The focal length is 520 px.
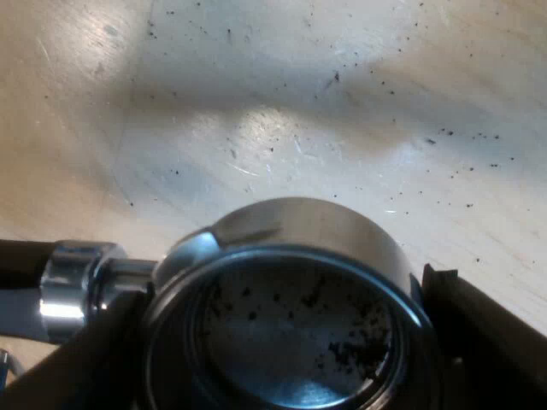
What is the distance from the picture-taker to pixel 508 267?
0.248 meters

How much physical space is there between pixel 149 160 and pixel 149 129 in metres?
0.017

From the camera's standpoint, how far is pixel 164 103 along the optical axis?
0.263m

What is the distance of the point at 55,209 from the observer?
30.3 cm

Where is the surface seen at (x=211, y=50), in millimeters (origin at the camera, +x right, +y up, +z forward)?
(-33, 77, 247)

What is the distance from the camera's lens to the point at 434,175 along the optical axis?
24.2 centimetres

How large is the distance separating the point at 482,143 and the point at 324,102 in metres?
0.072

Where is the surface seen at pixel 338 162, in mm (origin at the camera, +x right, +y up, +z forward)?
(28, 25, 251)

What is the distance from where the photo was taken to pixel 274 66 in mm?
242

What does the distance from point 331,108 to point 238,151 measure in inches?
2.05

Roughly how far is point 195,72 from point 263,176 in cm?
6.0

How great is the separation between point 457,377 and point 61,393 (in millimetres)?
69

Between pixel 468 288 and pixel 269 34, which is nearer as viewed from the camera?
pixel 468 288

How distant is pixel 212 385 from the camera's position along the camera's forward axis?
0.394 feet

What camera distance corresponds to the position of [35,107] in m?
0.282

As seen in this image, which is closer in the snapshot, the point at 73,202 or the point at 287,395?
the point at 287,395

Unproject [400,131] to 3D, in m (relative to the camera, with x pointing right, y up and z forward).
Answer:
(0.054, 0.038, 0.239)

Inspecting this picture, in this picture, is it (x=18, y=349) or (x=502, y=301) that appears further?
(x=18, y=349)

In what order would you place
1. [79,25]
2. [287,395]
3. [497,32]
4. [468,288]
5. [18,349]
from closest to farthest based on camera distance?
[468,288], [287,395], [497,32], [79,25], [18,349]

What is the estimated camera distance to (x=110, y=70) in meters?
0.264

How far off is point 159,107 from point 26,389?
8.29 inches

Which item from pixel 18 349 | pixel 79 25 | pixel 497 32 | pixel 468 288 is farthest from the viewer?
pixel 18 349

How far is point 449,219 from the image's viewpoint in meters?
0.247
